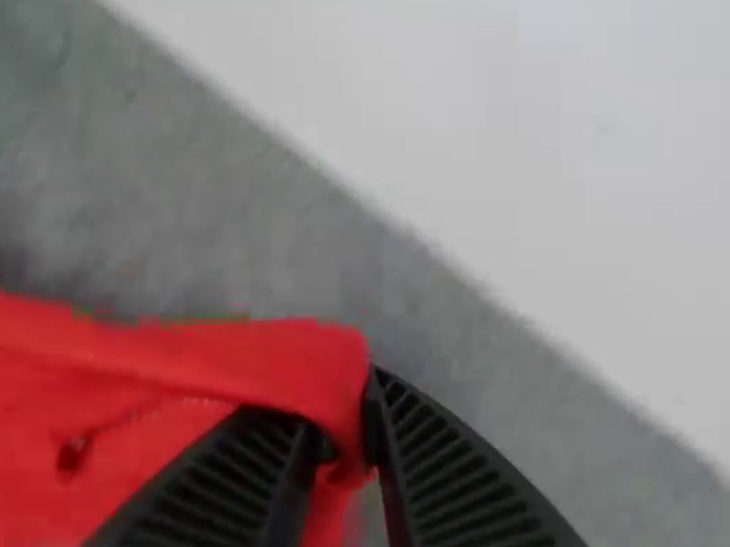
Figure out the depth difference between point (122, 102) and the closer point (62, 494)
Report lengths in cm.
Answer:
8.2 centimeters
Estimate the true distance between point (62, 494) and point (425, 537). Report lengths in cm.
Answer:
13.4 centimeters
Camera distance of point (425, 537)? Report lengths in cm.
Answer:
8.4 centimeters
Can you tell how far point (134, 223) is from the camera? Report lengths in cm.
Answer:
24.7 centimeters
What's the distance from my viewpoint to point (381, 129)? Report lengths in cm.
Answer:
28.9 centimeters
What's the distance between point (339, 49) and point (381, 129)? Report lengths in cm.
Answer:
4.1 centimeters
